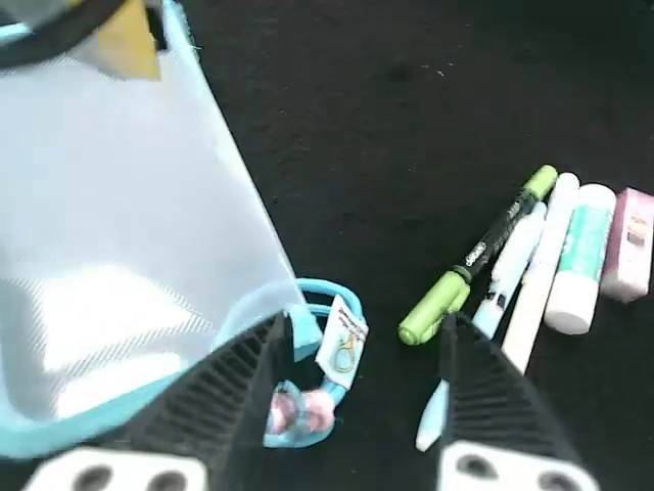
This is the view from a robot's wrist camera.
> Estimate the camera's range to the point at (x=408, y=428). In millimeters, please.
213 millimeters
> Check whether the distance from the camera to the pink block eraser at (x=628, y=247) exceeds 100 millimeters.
yes
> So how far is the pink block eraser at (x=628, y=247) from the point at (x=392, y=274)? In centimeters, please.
13.0 centimeters
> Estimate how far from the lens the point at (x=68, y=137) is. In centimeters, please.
22.6 centimeters
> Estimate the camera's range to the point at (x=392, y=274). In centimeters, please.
24.7 centimeters
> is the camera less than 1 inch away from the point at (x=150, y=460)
no
